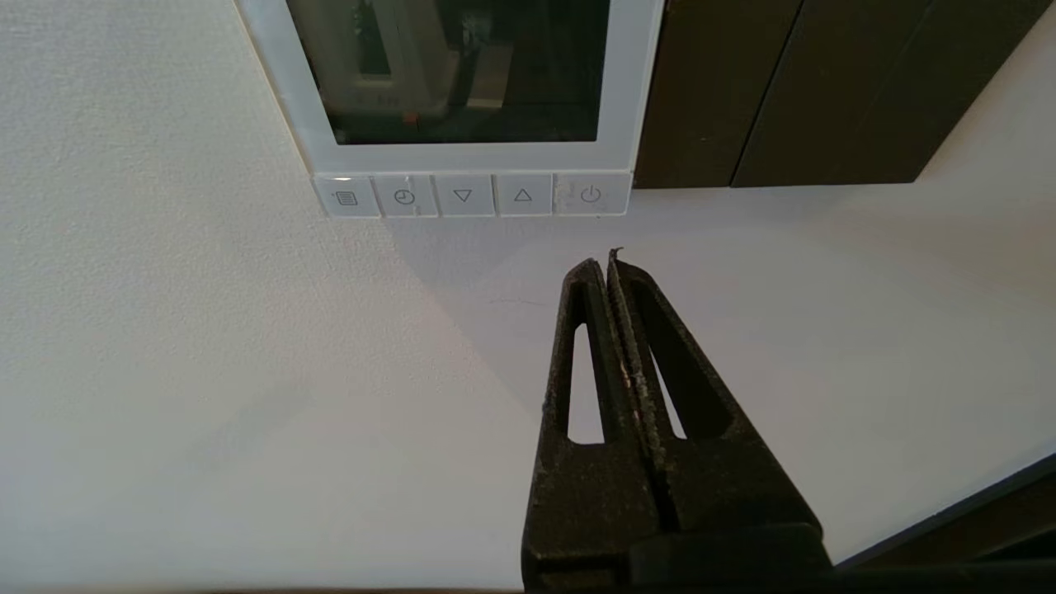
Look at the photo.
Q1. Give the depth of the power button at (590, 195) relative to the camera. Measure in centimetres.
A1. about 14.6 centimetres

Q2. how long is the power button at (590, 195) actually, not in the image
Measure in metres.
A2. about 0.020 metres

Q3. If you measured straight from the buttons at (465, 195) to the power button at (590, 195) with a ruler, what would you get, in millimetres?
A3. about 35 millimetres

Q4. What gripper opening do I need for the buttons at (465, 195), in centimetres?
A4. about 1.6 centimetres

